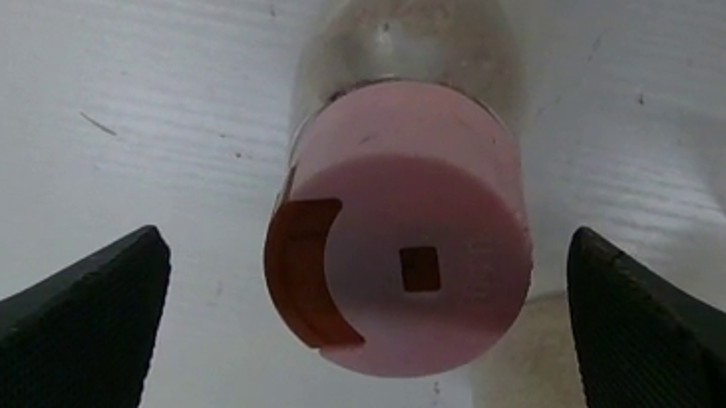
Operator: Range to the pink-capped jar at pixel column 396, row 237?
A: 0.230 m
B: 0.131 m
Robot: B
Operator: The gripper needs to line up with the pink-capped jar at pixel column 396, row 237; what side-to-side move does that take, in meters?
Robot: 0.007 m to the right
